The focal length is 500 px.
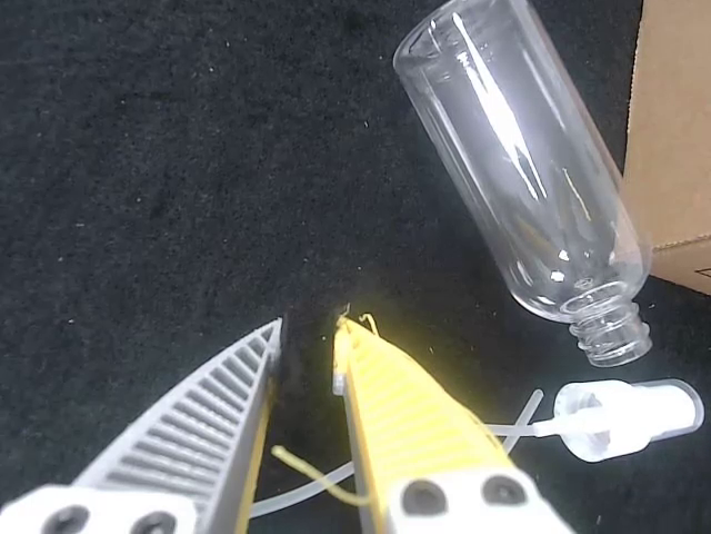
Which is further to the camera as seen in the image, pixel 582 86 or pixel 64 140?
pixel 582 86

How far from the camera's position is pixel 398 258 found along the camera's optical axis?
0.164 m

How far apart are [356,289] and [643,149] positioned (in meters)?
0.119

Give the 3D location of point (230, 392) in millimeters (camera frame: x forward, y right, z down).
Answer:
(103, -23, 27)

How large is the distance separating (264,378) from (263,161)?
0.075 meters

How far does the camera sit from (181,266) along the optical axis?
5.87 inches

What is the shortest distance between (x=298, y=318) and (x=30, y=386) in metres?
0.074

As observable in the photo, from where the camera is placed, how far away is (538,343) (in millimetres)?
169

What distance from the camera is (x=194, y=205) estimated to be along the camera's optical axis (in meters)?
0.153

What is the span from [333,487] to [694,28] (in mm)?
194

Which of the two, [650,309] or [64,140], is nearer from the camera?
[64,140]

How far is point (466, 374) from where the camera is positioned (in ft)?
0.531

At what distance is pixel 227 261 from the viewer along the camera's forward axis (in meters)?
0.152

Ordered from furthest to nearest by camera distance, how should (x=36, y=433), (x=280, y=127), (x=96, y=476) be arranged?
1. (x=280, y=127)
2. (x=36, y=433)
3. (x=96, y=476)

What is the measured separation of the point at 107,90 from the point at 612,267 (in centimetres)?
15.8

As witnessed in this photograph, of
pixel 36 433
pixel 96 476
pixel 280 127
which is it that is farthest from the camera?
pixel 280 127

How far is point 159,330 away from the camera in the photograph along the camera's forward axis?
0.474 feet

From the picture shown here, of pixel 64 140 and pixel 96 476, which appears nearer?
pixel 96 476

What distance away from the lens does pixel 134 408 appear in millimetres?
140

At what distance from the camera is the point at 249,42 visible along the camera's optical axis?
0.547 ft

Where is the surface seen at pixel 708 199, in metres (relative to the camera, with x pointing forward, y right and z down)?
(0.149, 0.107, -0.018)

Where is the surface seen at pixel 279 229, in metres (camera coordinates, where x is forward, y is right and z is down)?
(0.157, -0.020, -0.010)
